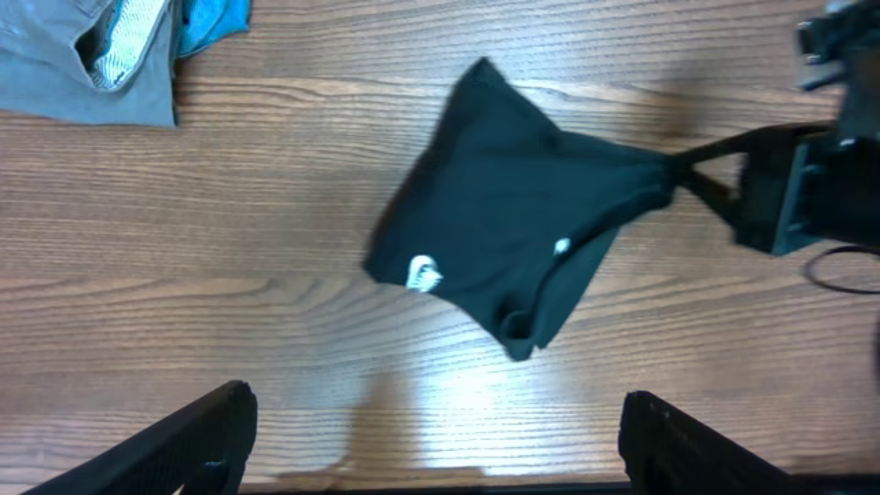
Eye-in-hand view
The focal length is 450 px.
* **the black garment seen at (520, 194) horizontal side vs hand:** Right
* **forward reach from fingertips to the black garment:** 0.28 m
